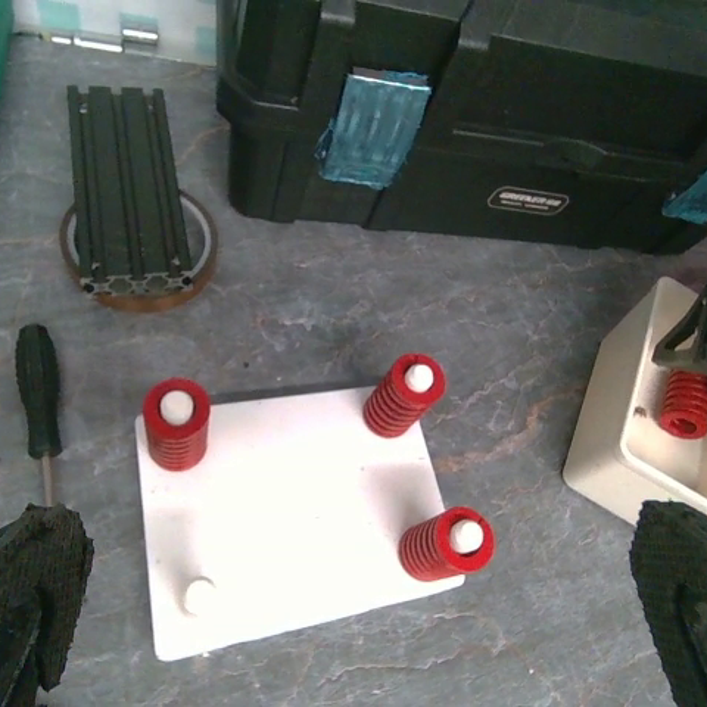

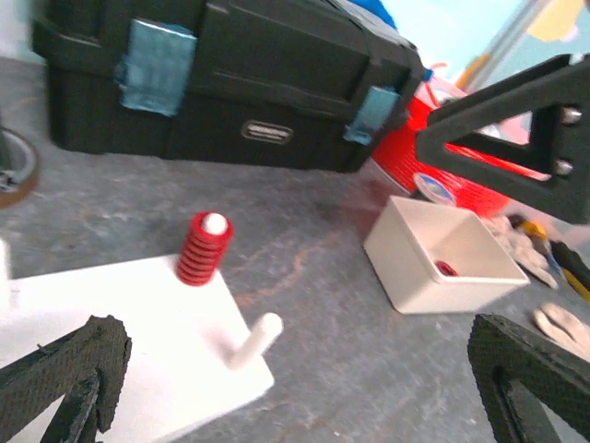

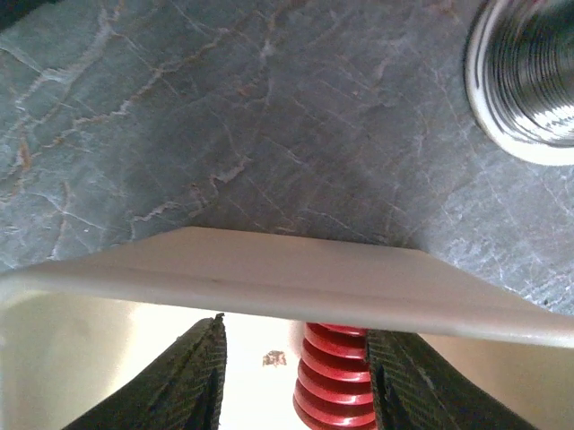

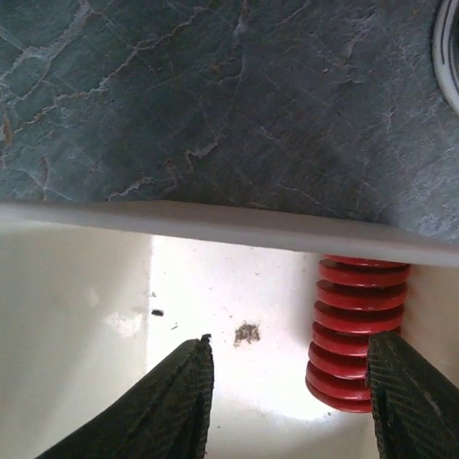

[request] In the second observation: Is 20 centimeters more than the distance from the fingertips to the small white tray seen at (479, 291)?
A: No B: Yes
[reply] A
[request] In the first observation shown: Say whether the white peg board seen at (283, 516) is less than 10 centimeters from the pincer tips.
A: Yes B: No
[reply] B
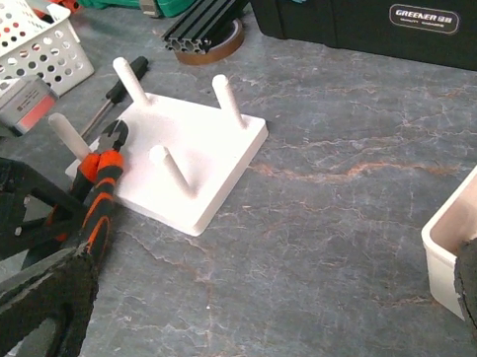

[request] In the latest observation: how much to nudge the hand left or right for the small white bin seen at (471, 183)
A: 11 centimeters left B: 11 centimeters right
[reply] B
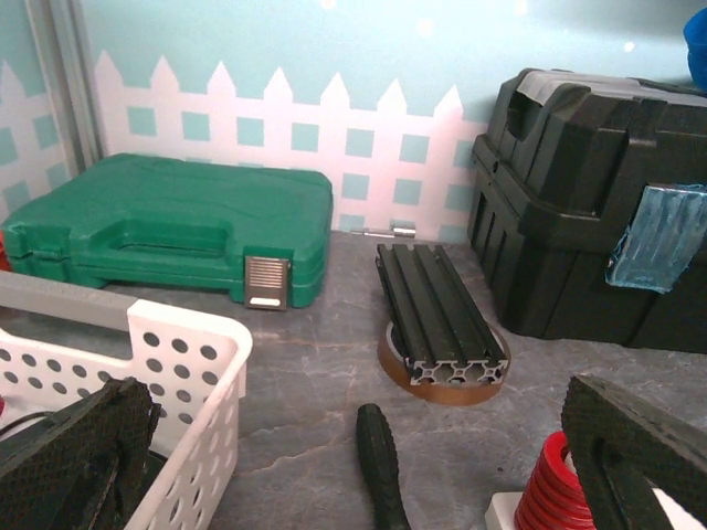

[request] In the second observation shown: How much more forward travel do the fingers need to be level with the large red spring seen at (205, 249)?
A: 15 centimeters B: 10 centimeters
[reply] A
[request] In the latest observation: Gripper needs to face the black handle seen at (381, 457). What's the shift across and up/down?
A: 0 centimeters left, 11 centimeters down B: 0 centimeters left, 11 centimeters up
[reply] A
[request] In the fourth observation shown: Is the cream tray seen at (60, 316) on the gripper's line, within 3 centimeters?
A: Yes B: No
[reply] B
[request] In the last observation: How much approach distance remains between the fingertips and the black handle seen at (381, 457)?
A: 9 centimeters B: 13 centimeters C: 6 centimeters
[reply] A
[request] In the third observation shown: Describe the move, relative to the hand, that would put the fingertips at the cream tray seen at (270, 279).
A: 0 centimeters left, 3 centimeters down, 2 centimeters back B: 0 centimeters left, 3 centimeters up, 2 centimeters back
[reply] B
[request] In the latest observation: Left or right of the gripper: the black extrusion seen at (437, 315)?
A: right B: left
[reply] A
